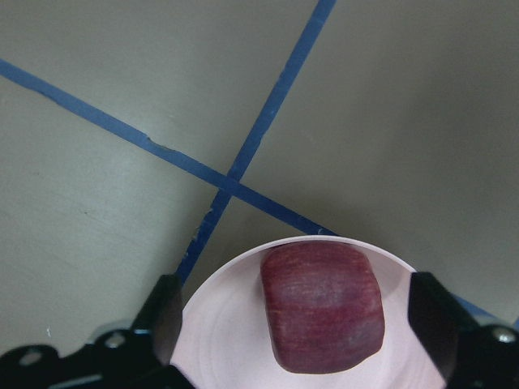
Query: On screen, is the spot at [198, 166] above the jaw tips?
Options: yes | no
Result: yes
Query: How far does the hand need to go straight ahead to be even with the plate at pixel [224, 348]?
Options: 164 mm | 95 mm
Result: 95 mm
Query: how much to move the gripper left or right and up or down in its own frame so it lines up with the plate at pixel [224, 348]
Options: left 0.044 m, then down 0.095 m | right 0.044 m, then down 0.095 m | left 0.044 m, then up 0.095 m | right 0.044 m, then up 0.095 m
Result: left 0.044 m, then down 0.095 m
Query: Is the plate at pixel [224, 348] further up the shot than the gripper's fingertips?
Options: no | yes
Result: no
